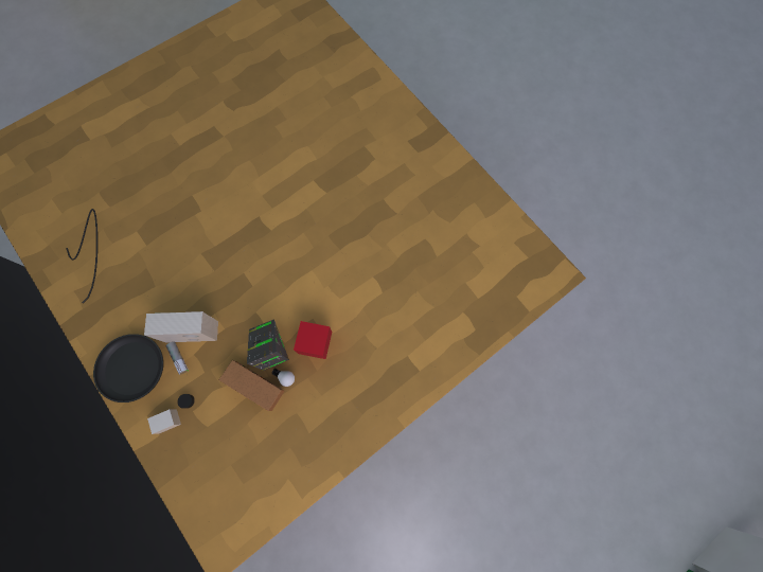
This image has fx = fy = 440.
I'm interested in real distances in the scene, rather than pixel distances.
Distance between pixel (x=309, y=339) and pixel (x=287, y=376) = 85 millimetres
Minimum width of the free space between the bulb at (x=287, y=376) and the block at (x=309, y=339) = 39 millimetres
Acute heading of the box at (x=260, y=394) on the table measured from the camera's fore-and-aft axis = 65°
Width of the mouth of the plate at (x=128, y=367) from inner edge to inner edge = 127 millimetres
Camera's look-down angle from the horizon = 74°
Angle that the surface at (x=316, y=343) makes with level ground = 0°
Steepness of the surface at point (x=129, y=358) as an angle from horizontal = 0°
